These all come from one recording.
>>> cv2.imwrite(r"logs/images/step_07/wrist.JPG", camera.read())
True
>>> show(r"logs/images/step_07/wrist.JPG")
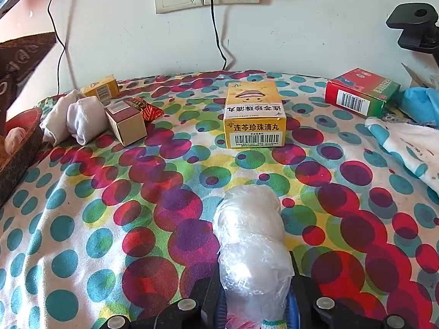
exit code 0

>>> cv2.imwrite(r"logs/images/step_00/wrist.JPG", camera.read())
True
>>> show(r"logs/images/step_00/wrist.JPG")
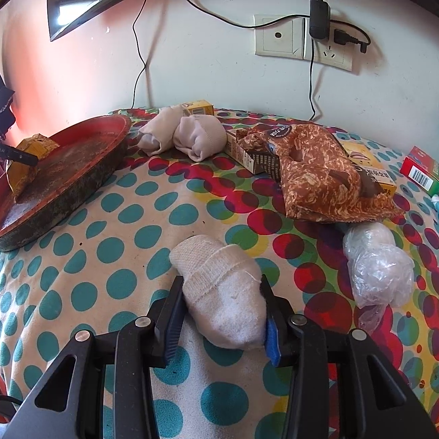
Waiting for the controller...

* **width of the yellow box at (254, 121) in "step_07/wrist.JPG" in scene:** 2.0 inches.
